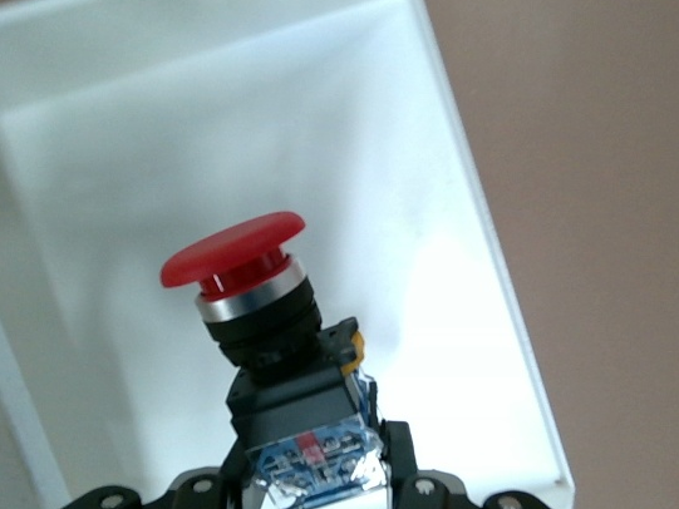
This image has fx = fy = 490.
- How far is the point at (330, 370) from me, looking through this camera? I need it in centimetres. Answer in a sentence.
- Seen from the camera, the point at (330, 370) lies at a depth of 12.5 cm.
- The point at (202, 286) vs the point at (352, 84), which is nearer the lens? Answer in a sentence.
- Weighing the point at (202, 286) against the point at (352, 84) for camera distance, the nearer is the point at (202, 286).
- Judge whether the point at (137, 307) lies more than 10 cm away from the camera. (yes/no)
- yes
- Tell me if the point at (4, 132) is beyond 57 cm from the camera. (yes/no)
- no
